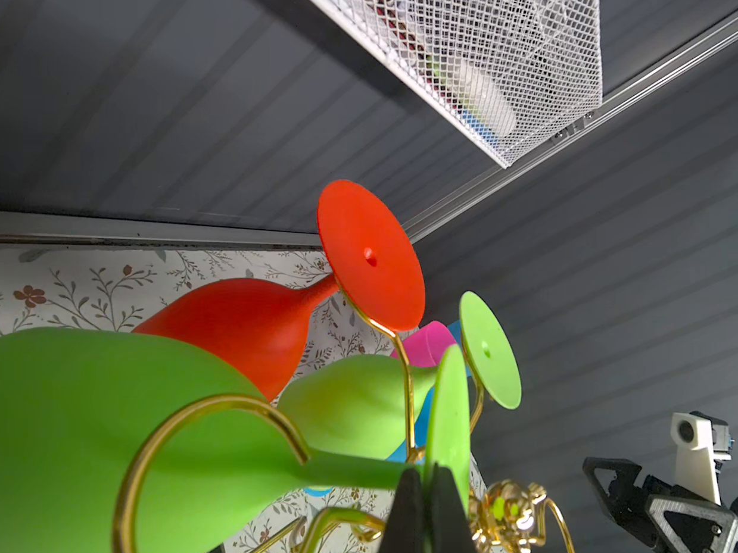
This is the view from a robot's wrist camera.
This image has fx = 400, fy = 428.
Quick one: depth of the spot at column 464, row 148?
65.4 cm
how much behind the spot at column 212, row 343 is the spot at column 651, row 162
44.0 cm
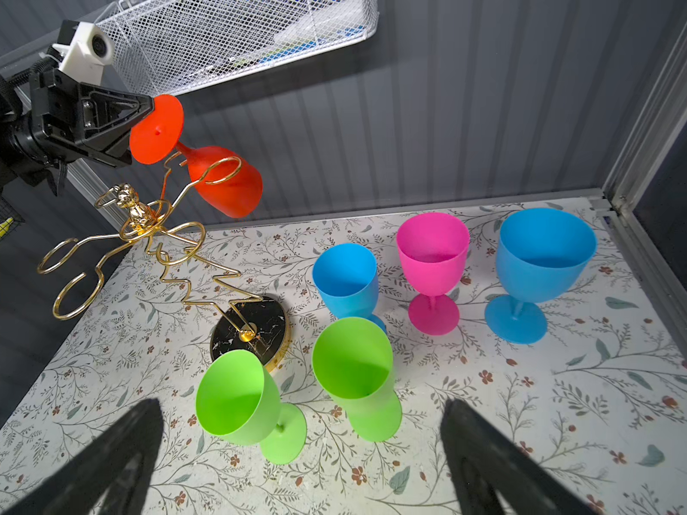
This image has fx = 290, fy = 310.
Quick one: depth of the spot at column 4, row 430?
49.8 cm
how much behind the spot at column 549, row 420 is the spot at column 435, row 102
13.7 cm
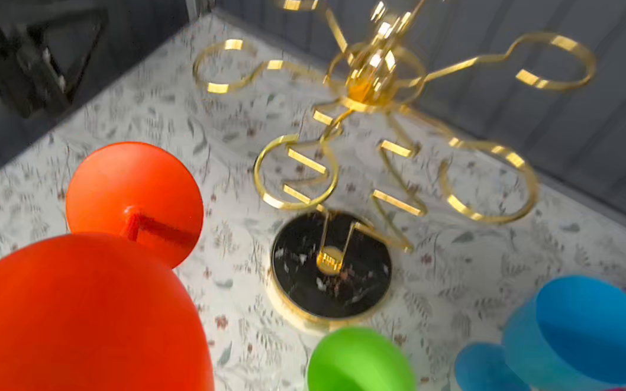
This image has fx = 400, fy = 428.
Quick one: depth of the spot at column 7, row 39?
24.5 cm
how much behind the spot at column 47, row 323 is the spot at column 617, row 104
52.5 cm
